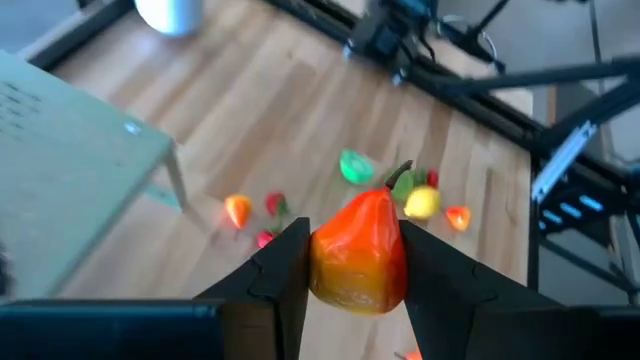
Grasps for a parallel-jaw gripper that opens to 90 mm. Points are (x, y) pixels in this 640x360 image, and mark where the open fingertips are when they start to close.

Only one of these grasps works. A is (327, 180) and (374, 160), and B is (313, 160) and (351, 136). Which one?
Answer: A

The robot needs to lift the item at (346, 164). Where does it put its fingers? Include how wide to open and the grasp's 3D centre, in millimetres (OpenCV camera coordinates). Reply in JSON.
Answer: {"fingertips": [[333, 185], [372, 160]], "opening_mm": 83, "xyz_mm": [46, -15, 474]}

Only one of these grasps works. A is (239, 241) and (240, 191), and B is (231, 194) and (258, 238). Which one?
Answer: A

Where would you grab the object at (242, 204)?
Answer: [[216, 211], [257, 219]]

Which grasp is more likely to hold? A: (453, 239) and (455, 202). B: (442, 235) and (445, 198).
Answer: A

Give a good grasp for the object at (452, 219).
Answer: [[444, 203], [463, 236]]

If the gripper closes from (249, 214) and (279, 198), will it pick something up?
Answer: No

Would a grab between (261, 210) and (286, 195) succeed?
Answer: Yes

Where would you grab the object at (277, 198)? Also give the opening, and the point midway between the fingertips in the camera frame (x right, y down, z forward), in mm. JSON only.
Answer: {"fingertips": [[261, 213], [290, 197]], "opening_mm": 45, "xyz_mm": [-59, 29, 418]}

